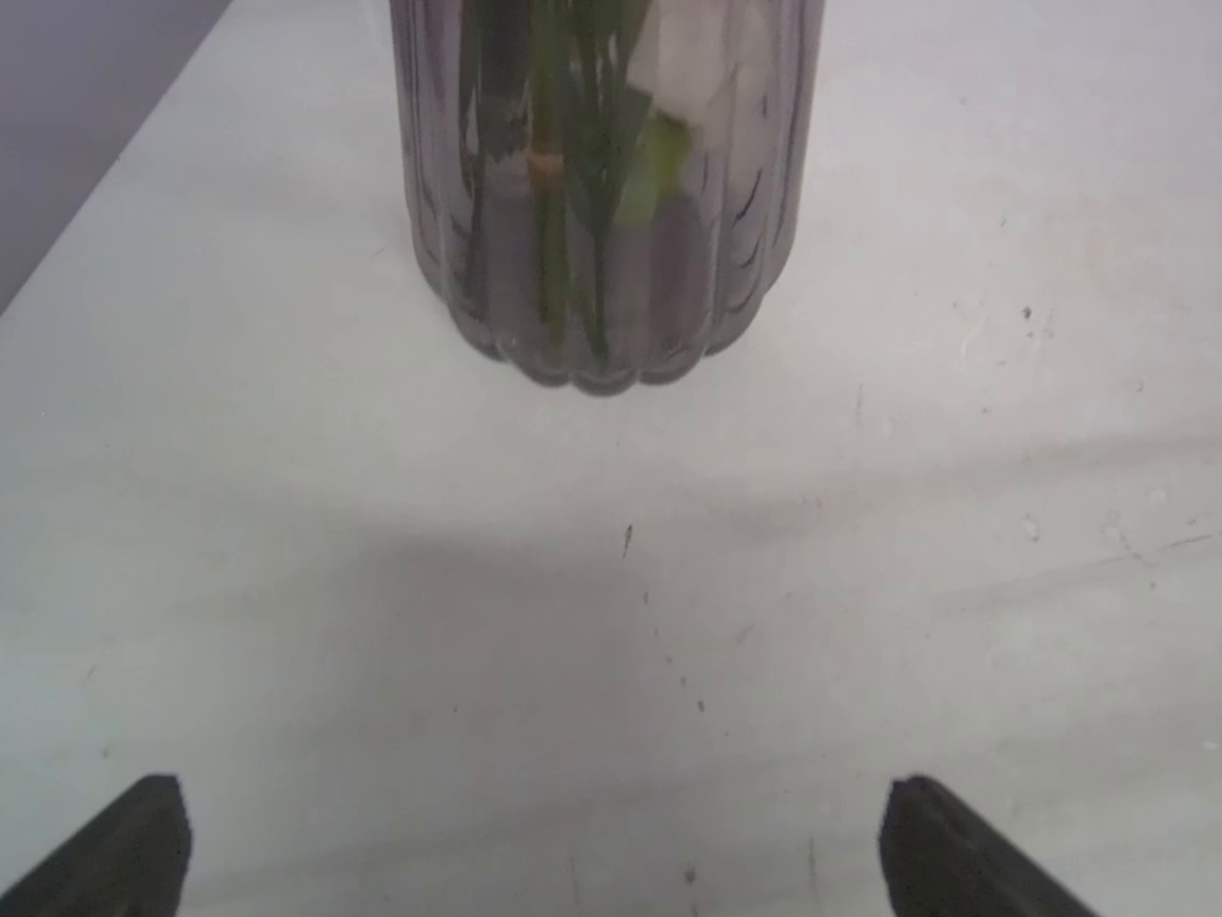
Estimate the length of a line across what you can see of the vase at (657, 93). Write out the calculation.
Physical size ~ 8.6 cm
Edges: (397, 93), (812, 93)
Size in pixels = 812 - 397 = 415 px
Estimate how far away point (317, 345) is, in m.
0.212
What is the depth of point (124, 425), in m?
0.205
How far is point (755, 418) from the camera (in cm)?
19.1
